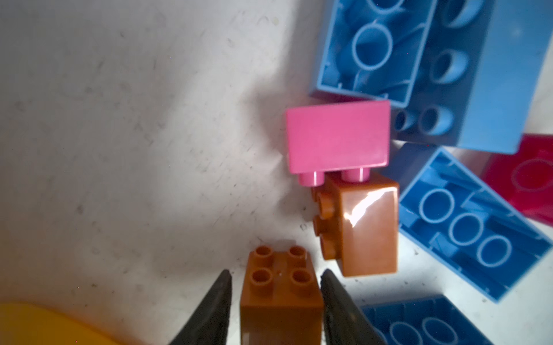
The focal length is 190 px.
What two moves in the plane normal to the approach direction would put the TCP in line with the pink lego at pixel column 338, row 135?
right: 0.020 m and up: 0.069 m
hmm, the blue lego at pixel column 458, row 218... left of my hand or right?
right
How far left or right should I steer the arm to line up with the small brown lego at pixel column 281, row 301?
right: 0.002 m
